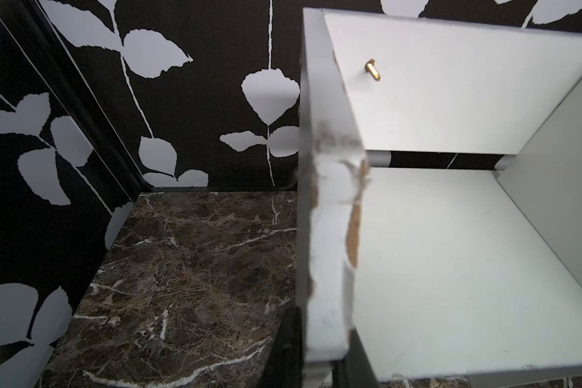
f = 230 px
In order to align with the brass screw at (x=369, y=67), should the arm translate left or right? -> Right, I think.
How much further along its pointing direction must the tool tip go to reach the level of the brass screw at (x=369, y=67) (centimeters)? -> 9.1 centimeters more.
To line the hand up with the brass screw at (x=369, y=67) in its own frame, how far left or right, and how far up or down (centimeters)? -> It's 3.1 centimeters right and 8.7 centimeters up.
